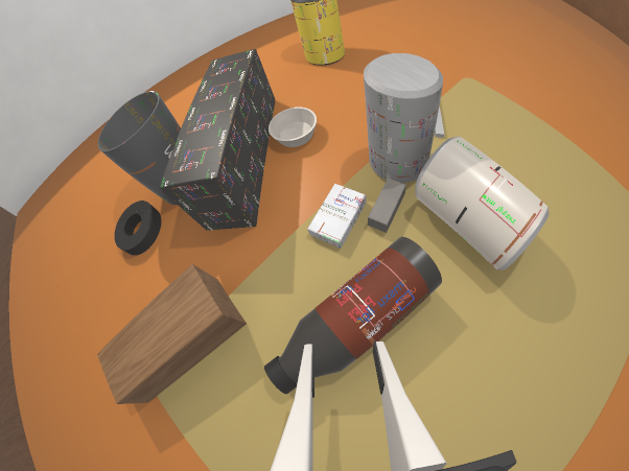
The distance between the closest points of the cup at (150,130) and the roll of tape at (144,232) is 1.5 cm.
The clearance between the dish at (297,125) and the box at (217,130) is 0.6 cm.
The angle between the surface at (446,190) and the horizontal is 55 degrees.
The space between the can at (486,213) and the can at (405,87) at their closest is 1.5 cm.
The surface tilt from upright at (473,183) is 66 degrees.
